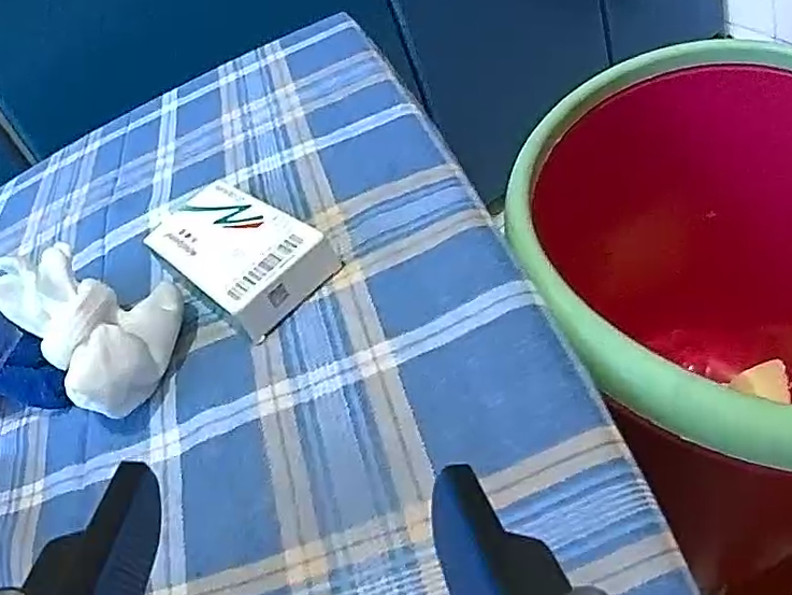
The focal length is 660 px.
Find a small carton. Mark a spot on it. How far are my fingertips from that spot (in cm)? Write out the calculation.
Where the fingertips would meet: pixel (305, 490), depth ~ 12.9 cm
Small carton: pixel (246, 254), depth ~ 27.4 cm
Ahead = object depth - fingertip depth = 27.4 - 12.9 = 14.5 cm
Right of the fingertips ~ -2.3 cm
Down from the fingertips ~ -5.9 cm
Distance = sqrt(ahead**2 + right**2 + down**2) = sqrt(14.5**2 + (-2.3)**2 + (-5.9)**2) = 15.8 cm
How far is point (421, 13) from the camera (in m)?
0.79
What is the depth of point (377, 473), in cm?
20.3
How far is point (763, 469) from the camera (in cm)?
17.1
